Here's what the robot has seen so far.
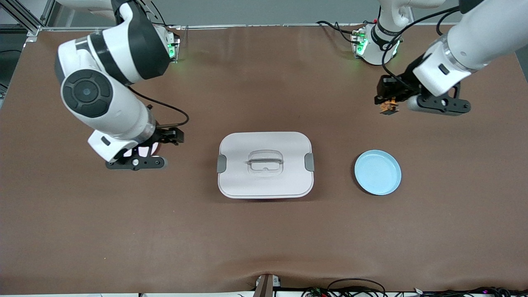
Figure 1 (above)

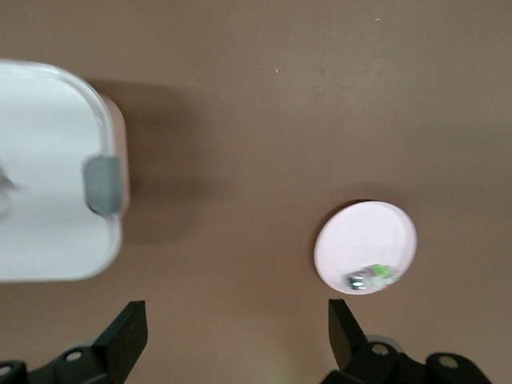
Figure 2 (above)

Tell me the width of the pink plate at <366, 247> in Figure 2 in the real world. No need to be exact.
About 8 inches, judging by the image.
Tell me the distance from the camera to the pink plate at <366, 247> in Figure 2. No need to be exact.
Close to 22 inches.
